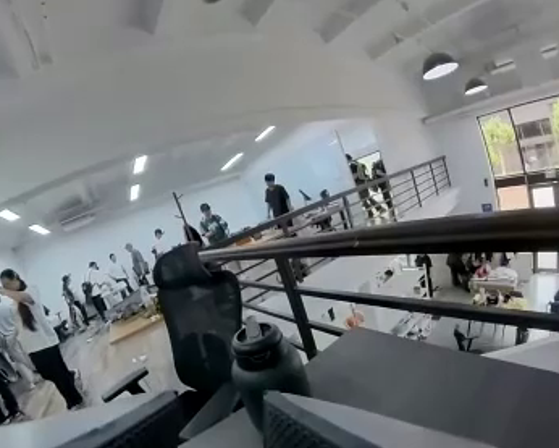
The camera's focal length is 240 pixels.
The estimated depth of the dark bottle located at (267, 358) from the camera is 359 mm.
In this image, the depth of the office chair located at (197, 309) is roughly 920 mm.
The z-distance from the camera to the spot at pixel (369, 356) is 534 mm.
